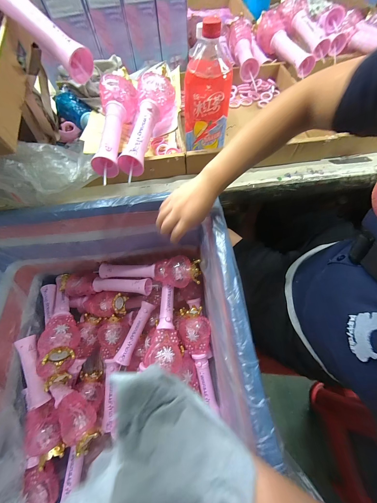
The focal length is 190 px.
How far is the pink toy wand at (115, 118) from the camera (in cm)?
42.3
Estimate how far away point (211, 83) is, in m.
0.34
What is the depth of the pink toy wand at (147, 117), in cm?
42.8
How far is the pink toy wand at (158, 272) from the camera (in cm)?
56.2
